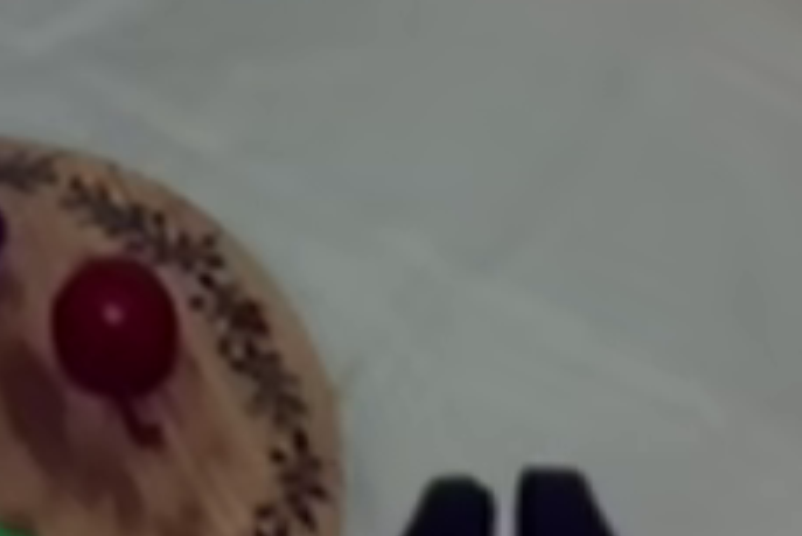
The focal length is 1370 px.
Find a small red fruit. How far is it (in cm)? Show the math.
Location: (110, 317)
Edge pixels: (115, 260), (115, 401)
Apparent size = 401 - 260 = 141 px
Real size ≈ 5.1 cm
Distance from the camera = focal length * real size / apparent size = 1370 * 5.1 / 141 = 49.6 cm
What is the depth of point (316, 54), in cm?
62.1
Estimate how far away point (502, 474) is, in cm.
49.8
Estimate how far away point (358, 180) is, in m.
0.578
